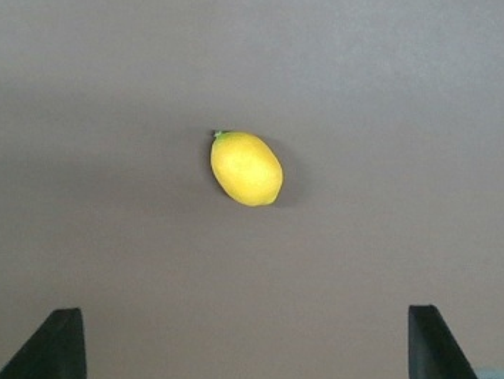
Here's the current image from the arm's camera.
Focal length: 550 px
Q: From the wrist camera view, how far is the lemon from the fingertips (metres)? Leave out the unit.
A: 0.390
